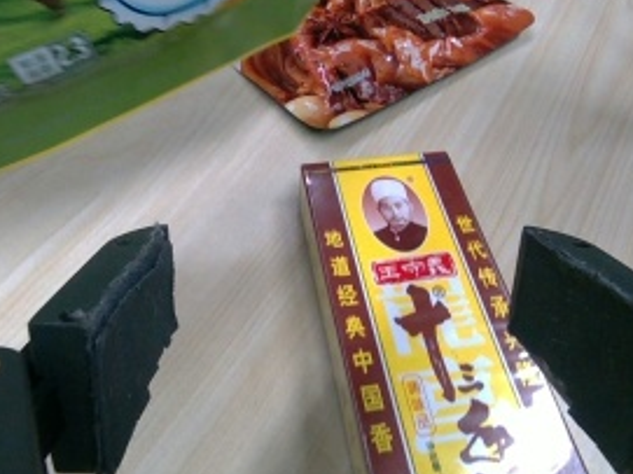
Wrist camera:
is the flat spice box located at (421, 332) behind the red snack packet located at (388, 36) depth-wise
Yes or no?
No.
From this vantage point, how far off is the spot at (505, 337)? Roughly is fine. Spell it out.
Sixteen centimetres.
Compute the depth of the spot at (332, 342) in camera coordinates. Roughly is fine. Spell it out.
Sixteen centimetres.
In terms of distance to the camera, which is greater: the spot at (472, 232) or the spot at (145, 470)?
The spot at (472, 232).
By what amount is the spot at (430, 145) deeper than the spot at (524, 421)? Roughly is fine. Spell it out.
Nine centimetres.
I'd like the distance from the camera to the spot at (106, 283). Roughly is fine. Spell it out.
Eight centimetres.
Roughly how far is the red snack packet located at (388, 36) from the flat spice box located at (421, 332) in the actual scene? Roughly is fine. Spell it out.
Seventeen centimetres.
